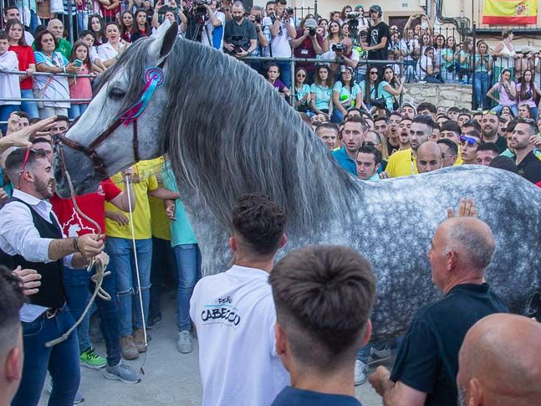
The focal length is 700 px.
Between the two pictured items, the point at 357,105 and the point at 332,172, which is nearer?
the point at 332,172

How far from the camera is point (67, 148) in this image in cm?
410

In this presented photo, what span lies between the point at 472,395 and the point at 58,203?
4462 mm

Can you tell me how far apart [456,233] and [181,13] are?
12.4 metres

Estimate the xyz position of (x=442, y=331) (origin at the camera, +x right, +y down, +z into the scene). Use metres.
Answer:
(0.66, 0.49, 2.63)

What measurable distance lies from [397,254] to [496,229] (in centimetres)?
71

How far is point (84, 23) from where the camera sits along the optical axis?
45.2ft

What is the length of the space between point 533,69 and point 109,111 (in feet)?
56.1

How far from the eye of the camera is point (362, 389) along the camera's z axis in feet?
19.0

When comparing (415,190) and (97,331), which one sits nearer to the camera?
(415,190)

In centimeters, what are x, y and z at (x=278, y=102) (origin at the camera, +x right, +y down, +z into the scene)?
(5, -58, 403)

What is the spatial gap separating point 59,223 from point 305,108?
8.82 m

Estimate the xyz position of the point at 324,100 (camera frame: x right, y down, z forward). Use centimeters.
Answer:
(107, -202, 1366)

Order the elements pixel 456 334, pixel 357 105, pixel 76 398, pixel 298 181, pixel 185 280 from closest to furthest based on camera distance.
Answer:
pixel 456 334
pixel 298 181
pixel 76 398
pixel 185 280
pixel 357 105

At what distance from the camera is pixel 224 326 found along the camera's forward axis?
2802 mm

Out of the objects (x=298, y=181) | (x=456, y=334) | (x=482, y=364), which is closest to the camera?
(x=482, y=364)

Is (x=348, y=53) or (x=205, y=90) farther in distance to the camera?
(x=348, y=53)

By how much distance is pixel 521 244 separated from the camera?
4455mm

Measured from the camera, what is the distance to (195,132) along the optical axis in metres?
4.00

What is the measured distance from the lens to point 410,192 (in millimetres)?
4372

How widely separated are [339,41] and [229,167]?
13103mm

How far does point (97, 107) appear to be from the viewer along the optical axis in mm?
4081

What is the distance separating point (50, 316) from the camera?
14.5 ft
